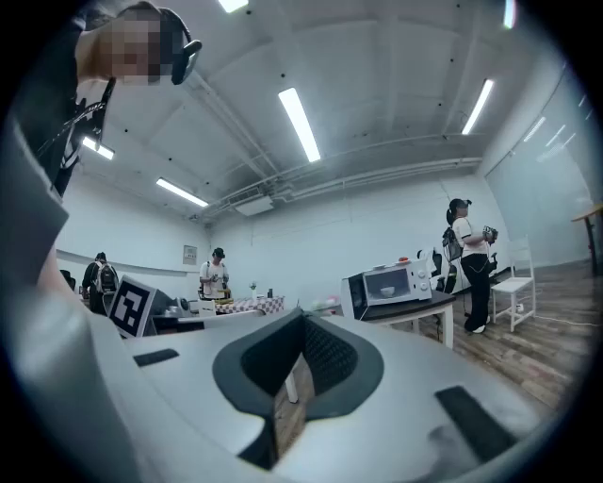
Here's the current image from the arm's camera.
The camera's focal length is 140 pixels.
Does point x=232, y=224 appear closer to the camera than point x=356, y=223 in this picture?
nope
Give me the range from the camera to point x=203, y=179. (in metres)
2.81
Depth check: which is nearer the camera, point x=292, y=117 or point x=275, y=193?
point x=292, y=117
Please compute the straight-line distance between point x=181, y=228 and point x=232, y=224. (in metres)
1.52
